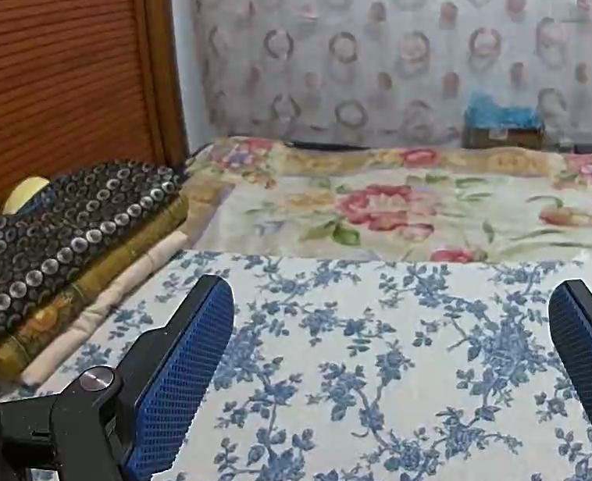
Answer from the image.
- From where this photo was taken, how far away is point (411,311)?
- Roughly 0.428 metres.
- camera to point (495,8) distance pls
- Roughly 1.751 metres.
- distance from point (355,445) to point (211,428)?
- Roughly 0.107 metres.
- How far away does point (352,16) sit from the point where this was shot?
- Roughly 1.968 metres.
